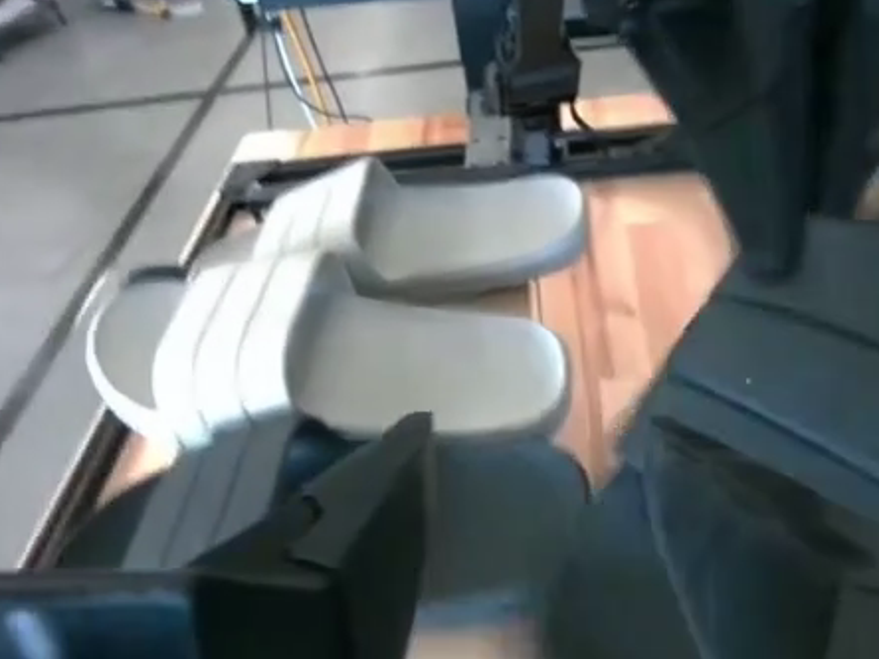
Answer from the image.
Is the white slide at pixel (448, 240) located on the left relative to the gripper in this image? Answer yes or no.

Yes.

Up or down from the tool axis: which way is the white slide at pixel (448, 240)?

down

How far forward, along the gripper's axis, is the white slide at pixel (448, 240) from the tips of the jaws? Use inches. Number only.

11.8

